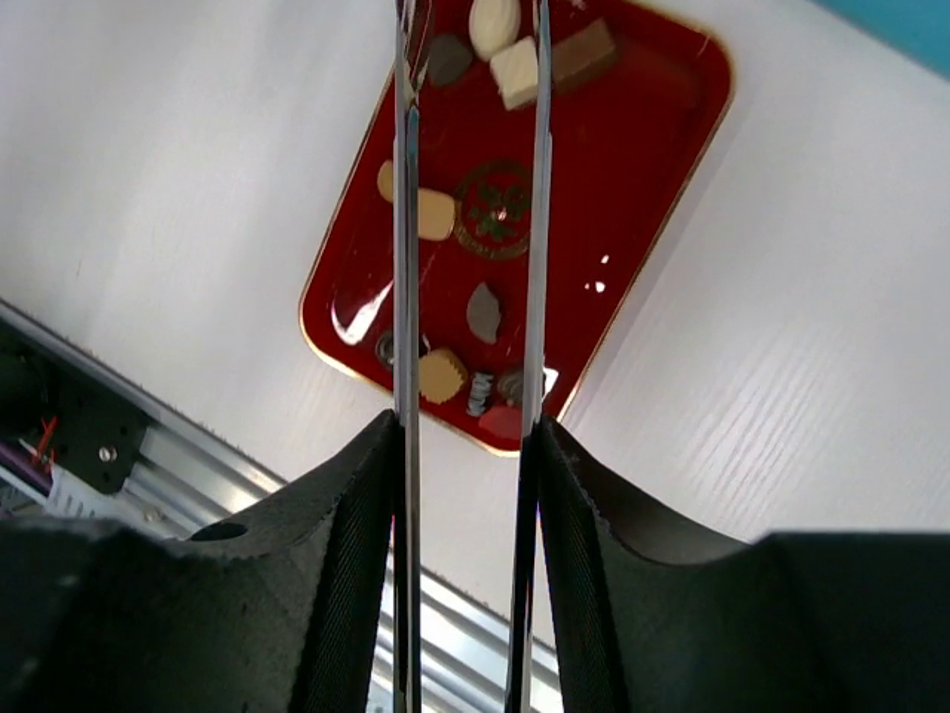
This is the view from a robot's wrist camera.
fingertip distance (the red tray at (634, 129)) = 219 mm
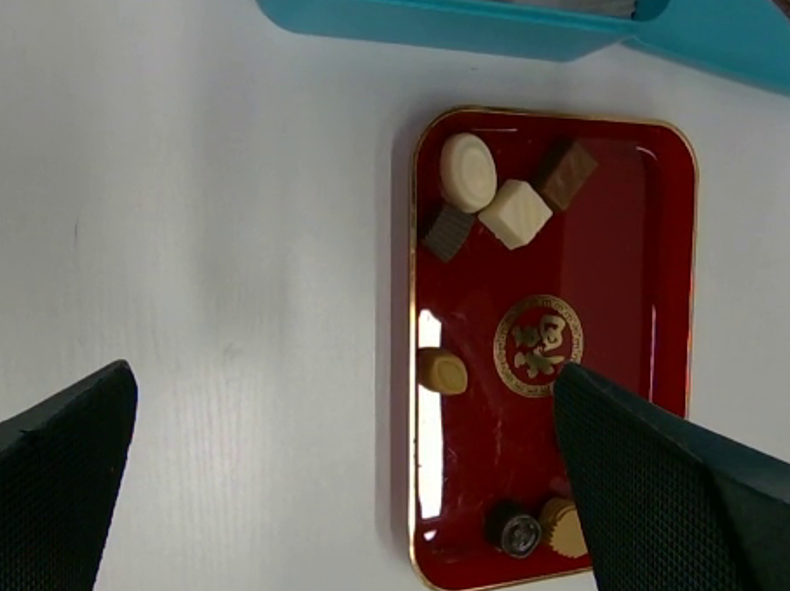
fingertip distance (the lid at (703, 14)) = 353 mm
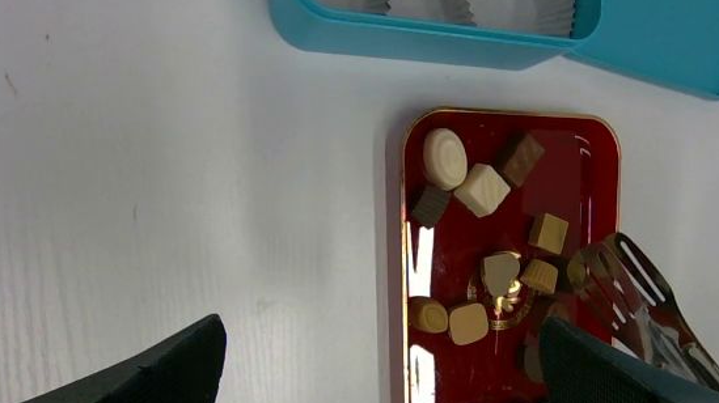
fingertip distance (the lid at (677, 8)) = 389 mm
